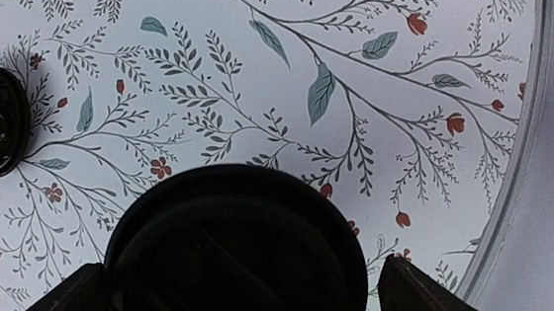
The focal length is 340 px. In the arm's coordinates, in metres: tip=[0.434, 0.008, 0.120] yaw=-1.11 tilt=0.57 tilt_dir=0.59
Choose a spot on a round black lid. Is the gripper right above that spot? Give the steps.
Round black lid: at (231, 257)
Where the gripper would land: (243, 283)
Offset right in the image ≈ -0.003 m
Offset up in the image ≈ 0.010 m
Image right, in the arm's axes = (cos(yaw), sin(yaw)) = (cos(-1.11), sin(-1.11)) = (0.445, -0.896)
Image up, in the arm's axes = (-sin(yaw), cos(yaw)) = (0.896, 0.445)
Move = offset right × image right + offset up × image up = -0.003 × (0.445, -0.896) + 0.010 × (0.896, 0.445) = (0.008, 0.007) m
Target = tip + move = (0.434, 0.008) + (0.008, 0.007) = (0.442, 0.015) m
Distance to move = √(0.008² + 0.007²) = 0.011 m
Lined up (within 0.02 m)? 0.011 < 0.02, so yes
